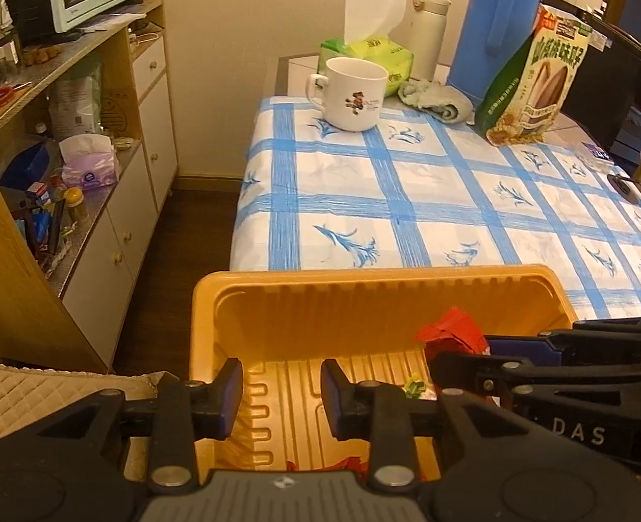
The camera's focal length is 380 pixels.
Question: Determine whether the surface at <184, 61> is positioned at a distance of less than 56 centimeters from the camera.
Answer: No

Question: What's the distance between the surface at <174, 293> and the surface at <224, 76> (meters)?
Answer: 0.746 meters

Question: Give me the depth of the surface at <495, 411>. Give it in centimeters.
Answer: 8.1 centimeters

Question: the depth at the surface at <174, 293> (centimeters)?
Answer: 111.1 centimeters

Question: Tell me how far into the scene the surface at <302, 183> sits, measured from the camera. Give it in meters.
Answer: 0.403 meters

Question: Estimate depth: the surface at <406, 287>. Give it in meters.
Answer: 0.246 meters

